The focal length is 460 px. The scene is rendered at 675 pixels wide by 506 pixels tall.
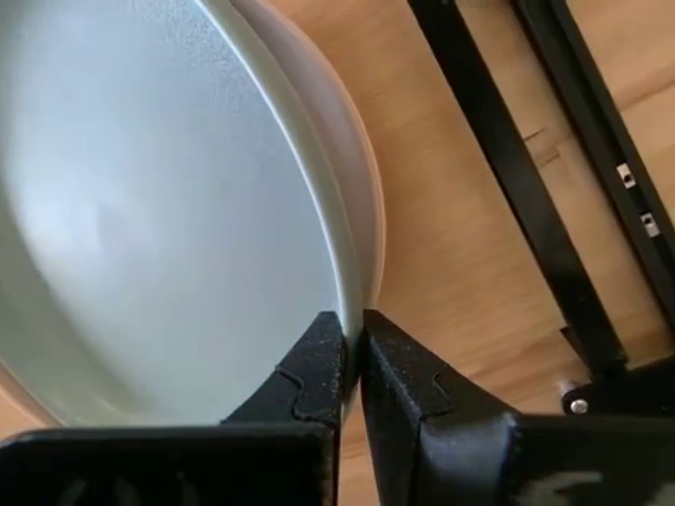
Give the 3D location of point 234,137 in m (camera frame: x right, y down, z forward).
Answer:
(-0.026, -0.029, 0.113)

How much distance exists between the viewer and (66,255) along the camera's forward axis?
0.16 meters

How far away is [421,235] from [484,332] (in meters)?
0.04

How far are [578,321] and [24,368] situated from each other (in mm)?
197

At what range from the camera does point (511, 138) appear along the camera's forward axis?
13.5 cm

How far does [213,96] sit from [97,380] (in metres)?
0.12

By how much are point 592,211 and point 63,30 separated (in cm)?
30.1

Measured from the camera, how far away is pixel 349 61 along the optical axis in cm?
16.8

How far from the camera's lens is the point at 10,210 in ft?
0.54

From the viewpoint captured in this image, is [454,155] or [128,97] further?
[454,155]

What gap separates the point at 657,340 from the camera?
12.17 inches

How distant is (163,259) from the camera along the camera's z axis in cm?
14.5

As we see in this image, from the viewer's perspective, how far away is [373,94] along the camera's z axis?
0.17 m

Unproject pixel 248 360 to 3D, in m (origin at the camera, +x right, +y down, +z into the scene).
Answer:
(-0.027, 0.033, 0.137)

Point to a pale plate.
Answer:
(367,211)

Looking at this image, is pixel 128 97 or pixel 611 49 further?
pixel 611 49

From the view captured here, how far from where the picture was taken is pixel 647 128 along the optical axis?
0.28 metres

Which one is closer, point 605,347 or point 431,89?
point 605,347
